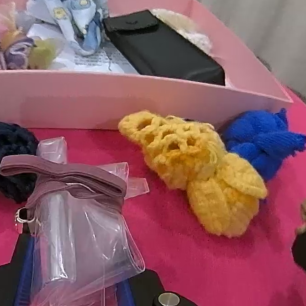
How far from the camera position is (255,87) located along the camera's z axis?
0.270m

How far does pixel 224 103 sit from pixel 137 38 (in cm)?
10.3

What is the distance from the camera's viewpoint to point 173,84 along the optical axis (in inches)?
7.54

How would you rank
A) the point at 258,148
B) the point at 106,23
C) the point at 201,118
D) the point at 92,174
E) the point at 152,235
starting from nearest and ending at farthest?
1. the point at 92,174
2. the point at 152,235
3. the point at 258,148
4. the point at 201,118
5. the point at 106,23

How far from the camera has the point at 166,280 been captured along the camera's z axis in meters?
0.145

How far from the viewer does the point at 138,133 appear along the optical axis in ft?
0.545

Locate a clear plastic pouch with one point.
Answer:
(84,242)

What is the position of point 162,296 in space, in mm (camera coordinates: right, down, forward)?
(5, 42, 78)

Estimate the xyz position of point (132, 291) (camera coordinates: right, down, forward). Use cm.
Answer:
(-0.5, 4.3, 8.3)

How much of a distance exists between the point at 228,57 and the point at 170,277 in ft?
0.824

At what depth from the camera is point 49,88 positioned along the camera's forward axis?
170 mm

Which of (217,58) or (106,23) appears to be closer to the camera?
(106,23)

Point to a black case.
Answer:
(162, 50)

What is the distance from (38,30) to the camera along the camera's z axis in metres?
0.278

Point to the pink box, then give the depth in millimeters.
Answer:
(71,94), 177 millimeters

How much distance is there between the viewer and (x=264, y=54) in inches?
46.35

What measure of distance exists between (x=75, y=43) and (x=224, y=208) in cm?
19.8

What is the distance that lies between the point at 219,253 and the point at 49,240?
4.52 inches

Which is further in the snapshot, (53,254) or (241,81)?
(241,81)

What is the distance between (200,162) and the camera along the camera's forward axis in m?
0.158
